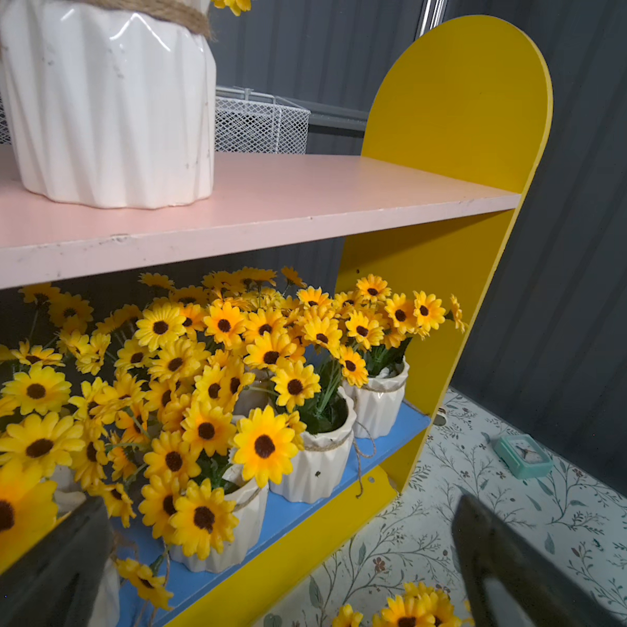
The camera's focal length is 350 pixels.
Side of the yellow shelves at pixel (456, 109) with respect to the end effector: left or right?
Right
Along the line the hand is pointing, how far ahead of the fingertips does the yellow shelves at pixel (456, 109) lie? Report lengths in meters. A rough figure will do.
0.34 meters
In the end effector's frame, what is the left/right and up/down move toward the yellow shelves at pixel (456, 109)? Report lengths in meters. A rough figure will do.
Right 0.18 meters, up 0.10 meters
